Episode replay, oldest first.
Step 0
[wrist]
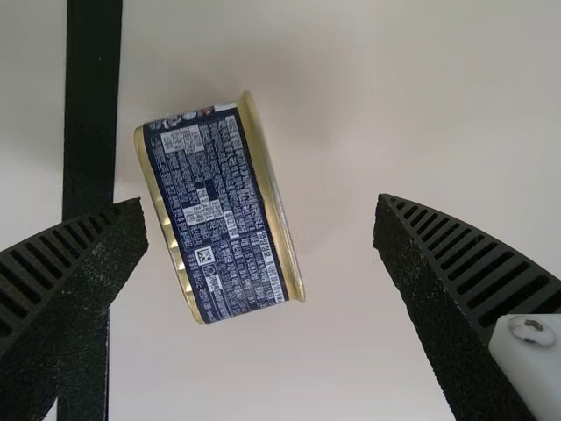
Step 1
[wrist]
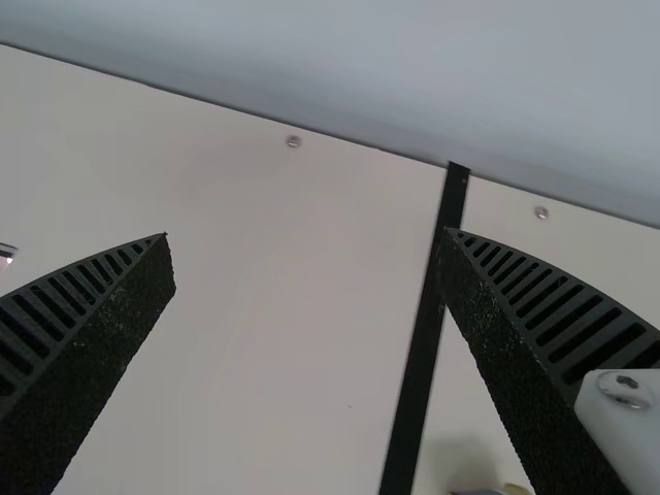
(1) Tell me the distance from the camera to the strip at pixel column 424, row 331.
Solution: 0.351 meters.
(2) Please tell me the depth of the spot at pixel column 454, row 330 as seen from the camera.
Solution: 0.354 meters.
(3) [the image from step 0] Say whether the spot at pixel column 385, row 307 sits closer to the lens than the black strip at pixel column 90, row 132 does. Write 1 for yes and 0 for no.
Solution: 0
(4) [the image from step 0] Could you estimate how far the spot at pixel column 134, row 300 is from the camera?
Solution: 0.200 meters.
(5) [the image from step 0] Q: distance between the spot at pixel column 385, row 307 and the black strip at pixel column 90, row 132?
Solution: 0.209 meters.
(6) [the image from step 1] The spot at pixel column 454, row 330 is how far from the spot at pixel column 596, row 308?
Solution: 0.290 meters.
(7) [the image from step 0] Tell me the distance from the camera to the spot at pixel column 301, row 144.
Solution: 0.204 meters.
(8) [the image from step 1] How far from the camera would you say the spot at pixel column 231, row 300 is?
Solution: 0.348 meters.
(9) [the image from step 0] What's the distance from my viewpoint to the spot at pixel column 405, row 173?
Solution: 0.217 meters.
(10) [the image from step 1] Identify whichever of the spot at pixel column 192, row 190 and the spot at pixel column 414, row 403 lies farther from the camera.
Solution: The spot at pixel column 192, row 190.
